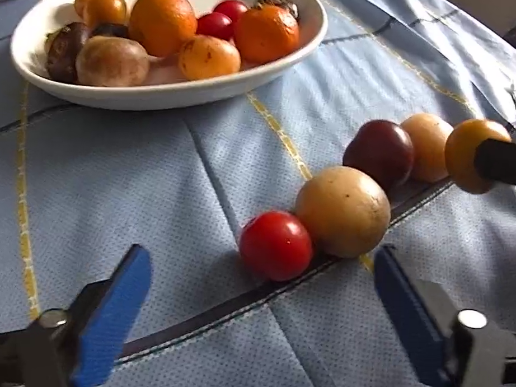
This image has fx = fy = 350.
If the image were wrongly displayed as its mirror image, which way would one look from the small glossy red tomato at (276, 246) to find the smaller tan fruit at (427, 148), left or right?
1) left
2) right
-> 1
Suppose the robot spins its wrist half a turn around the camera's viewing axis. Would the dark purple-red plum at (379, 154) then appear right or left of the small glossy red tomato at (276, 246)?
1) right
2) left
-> 2
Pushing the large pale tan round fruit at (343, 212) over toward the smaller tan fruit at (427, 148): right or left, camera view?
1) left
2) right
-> 2
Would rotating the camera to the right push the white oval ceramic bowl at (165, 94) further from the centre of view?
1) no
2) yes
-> 2
